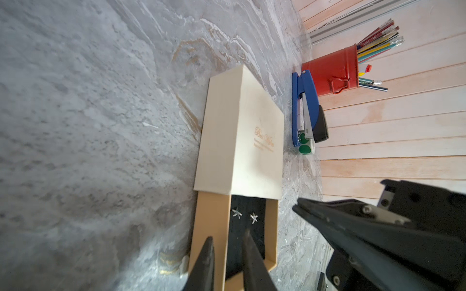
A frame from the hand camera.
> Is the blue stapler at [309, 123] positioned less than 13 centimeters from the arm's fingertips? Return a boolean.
false
